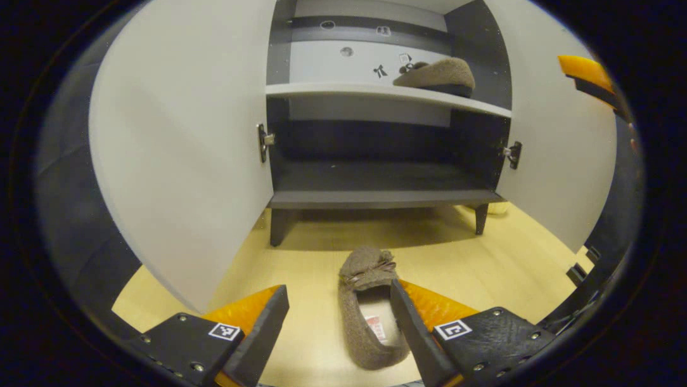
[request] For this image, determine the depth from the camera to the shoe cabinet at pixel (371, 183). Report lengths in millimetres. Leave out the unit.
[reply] 385
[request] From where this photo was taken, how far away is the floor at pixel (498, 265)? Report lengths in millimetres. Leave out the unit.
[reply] 320
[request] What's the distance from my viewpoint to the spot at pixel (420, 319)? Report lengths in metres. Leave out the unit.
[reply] 0.088
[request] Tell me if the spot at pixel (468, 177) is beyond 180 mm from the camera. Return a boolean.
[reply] true
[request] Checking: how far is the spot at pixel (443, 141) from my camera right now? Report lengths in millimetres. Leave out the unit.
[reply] 552
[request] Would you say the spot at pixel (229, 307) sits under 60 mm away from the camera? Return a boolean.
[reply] false
